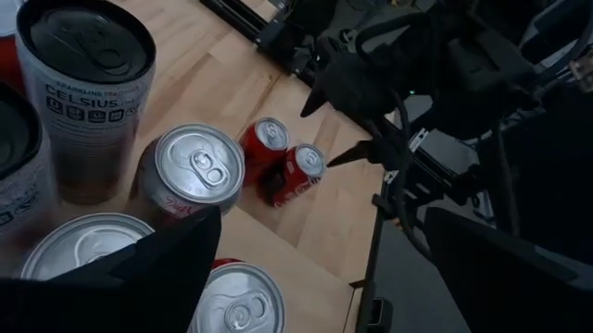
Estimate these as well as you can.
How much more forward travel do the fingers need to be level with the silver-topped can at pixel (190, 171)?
6.7 cm
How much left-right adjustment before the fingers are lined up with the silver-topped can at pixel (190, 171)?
7.3 cm left
